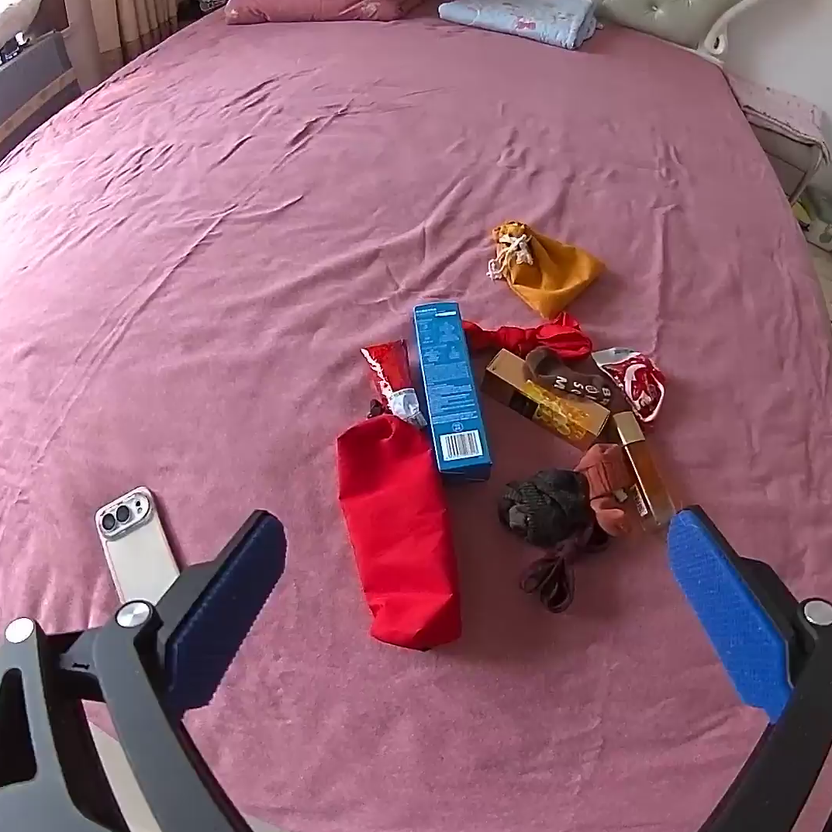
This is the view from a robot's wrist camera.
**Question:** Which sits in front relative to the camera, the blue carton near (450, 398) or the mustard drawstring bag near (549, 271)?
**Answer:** the blue carton

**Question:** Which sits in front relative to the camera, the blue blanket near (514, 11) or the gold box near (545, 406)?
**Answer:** the gold box

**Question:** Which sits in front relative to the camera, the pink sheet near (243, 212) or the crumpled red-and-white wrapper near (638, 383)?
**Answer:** the crumpled red-and-white wrapper

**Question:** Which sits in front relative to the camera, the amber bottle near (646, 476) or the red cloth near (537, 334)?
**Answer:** the amber bottle

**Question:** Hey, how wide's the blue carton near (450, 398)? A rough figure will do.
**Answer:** 5 cm

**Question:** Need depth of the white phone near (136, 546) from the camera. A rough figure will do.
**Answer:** 35 cm

